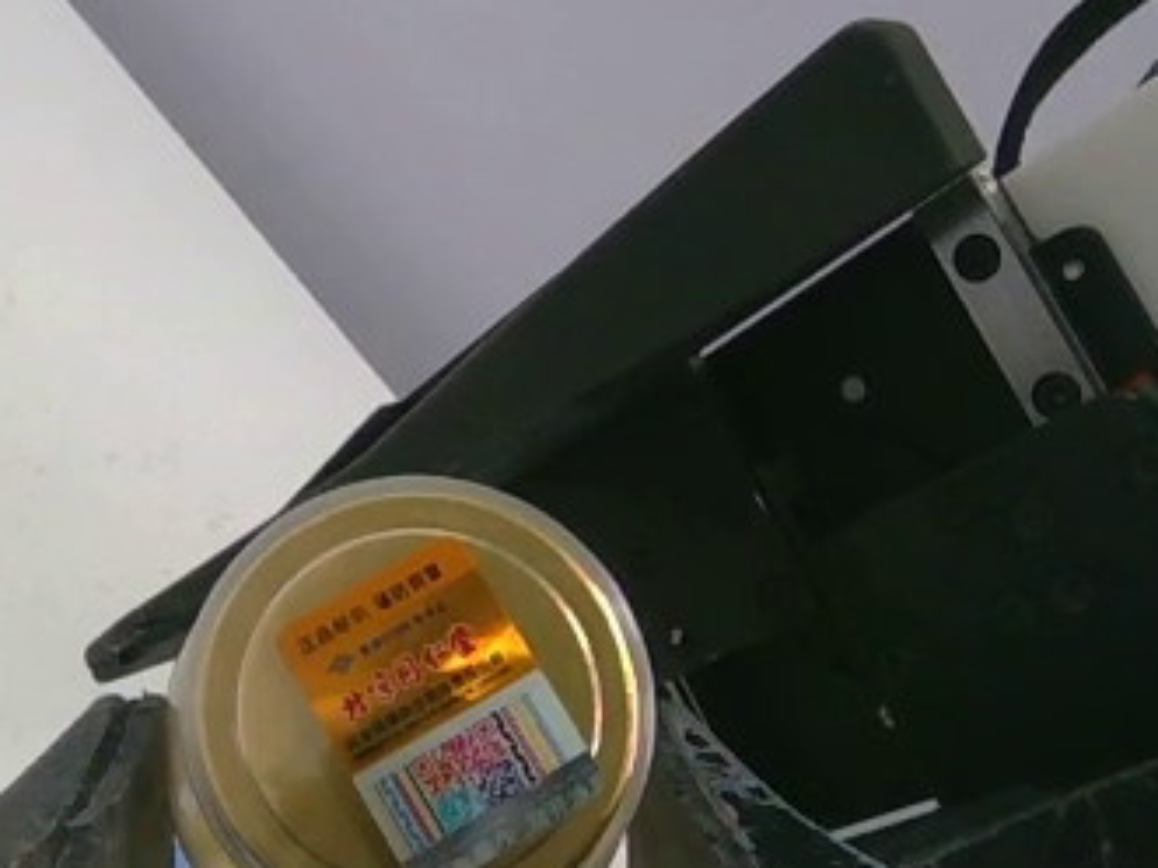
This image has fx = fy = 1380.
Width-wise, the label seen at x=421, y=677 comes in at 1.7 cm.
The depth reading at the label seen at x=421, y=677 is 11.5 cm.
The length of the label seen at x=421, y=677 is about 2.5 cm.
